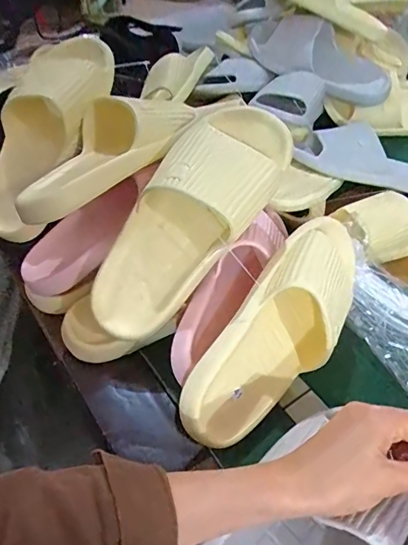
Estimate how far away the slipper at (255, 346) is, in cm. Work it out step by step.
Edges: (349, 234), (199, 443)
True size across the line of sight ≈ 24.5 cm
Size in pixels = √((349 - 199)² + (443 - 234)²) = 257 px
Focal length ≈ 430 px
Depth = focal length × true size / size in pixels = 430 × 24.5 / 257 = 41.0 cm
